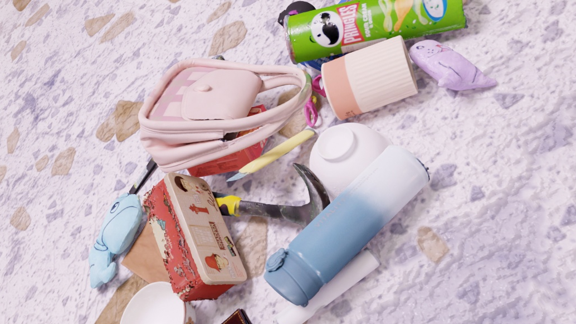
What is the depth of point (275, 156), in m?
0.692
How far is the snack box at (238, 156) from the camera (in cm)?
77.6
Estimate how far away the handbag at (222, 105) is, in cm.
71.9
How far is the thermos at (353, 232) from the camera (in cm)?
58.9
